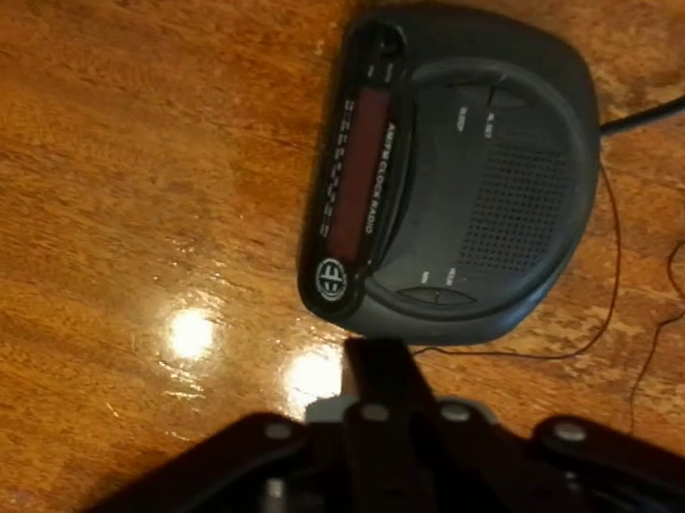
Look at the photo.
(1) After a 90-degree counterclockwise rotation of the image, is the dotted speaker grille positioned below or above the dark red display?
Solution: above
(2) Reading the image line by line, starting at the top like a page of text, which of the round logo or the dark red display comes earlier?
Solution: the dark red display
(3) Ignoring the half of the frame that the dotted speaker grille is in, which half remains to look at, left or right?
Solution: left
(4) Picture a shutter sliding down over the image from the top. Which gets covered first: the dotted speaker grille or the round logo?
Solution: the dotted speaker grille
